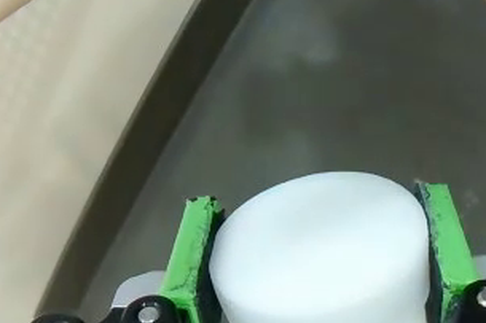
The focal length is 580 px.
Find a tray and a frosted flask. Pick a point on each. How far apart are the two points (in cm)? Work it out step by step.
Tray: pixel (340, 45), depth ≈ 30.0 cm
Frosted flask: pixel (319, 260), depth ≈ 12.8 cm
Gap in the image plane ≈ 6.5 cm
Depth gap = 30.0 - 12.8 = 17.2 cm
Total distance = √(gap in the image plane² + depth gap²) = √(6.5² + 17.2²) = 18.4 cm
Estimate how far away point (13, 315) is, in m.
0.370
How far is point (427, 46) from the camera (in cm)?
29.2
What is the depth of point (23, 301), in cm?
36.5
